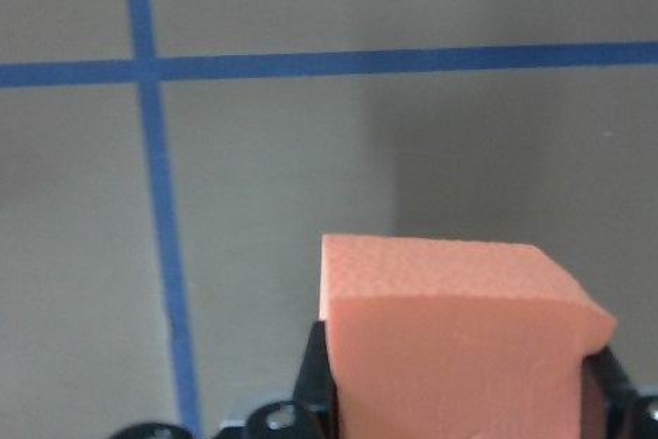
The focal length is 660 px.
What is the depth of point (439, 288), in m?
0.130
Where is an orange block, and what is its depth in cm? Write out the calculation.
Location: (459, 340)
Edge pixels: (337, 384), (579, 393)
Apparent span = √((579 − 337)² + (393 − 384)²) = 242 px
Physical span ≈ 4.8 cm
Depth = focal length × physical span ÷ apparent span = 660 × 4.8 ÷ 242 = 13.1 cm
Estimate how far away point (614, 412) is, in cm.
11.4
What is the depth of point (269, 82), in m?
0.287
